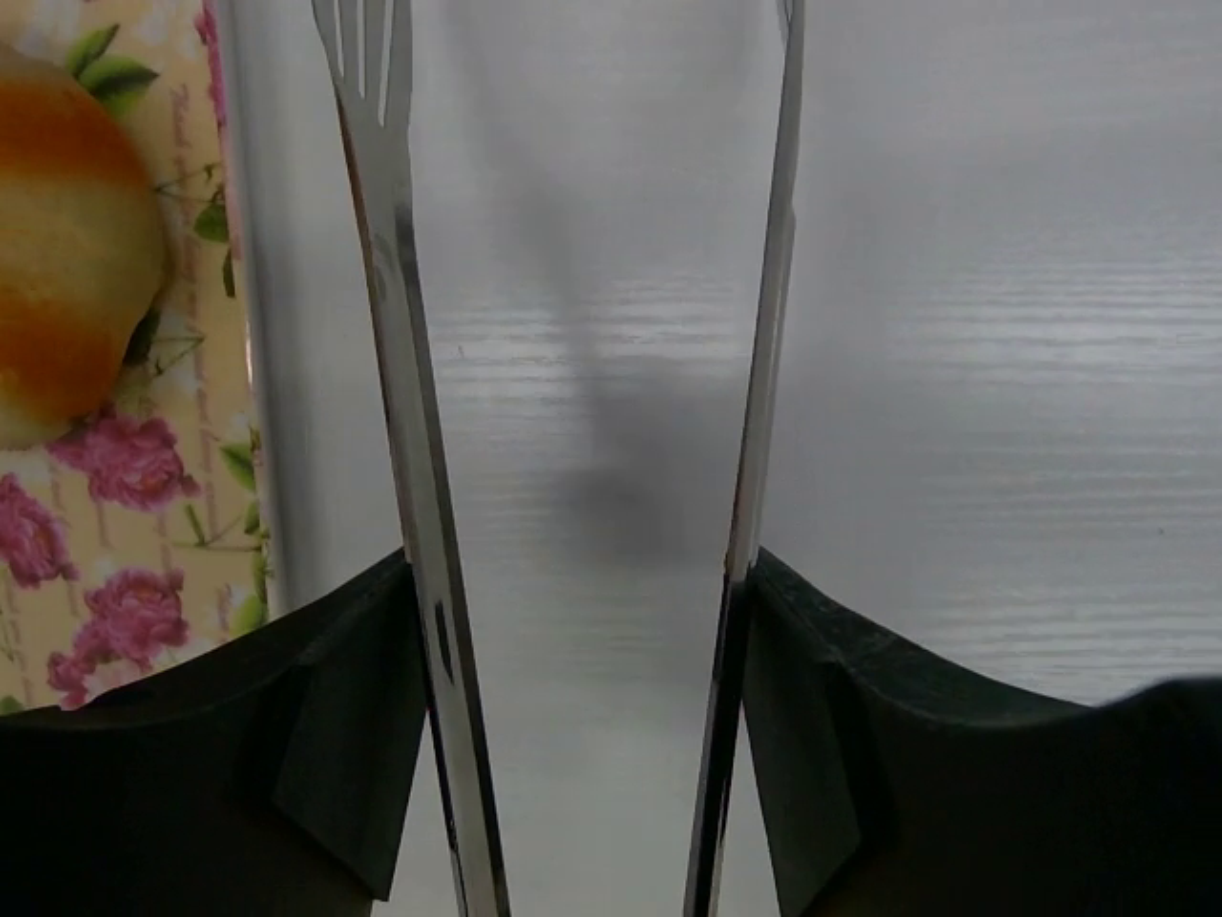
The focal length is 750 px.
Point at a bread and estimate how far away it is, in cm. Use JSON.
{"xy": [83, 237], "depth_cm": 16.6}
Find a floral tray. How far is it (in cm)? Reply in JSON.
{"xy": [134, 530], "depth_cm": 21.8}
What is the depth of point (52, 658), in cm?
23.6
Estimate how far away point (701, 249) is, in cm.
17.3
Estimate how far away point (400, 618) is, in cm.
11.8
